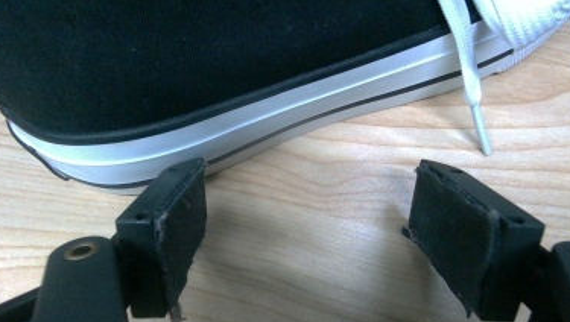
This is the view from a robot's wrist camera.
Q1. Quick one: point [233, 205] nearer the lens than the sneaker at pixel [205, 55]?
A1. no

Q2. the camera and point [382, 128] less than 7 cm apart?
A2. no

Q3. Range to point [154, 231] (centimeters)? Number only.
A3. 6

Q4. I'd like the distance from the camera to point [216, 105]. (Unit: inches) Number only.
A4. 4

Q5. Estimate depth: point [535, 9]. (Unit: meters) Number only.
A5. 0.10

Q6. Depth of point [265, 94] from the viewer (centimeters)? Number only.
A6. 10

